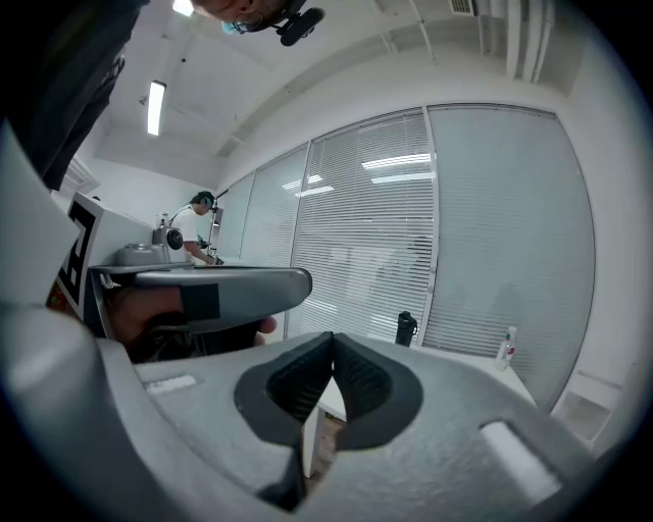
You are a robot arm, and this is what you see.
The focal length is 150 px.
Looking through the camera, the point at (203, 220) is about 125.4 in away.
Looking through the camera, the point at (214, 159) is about 119.0 in away.
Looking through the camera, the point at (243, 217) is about 82.9 in away.
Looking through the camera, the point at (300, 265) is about 51.7 in away.
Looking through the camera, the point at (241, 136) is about 98.1 in away.
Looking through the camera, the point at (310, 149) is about 55.3 in away.
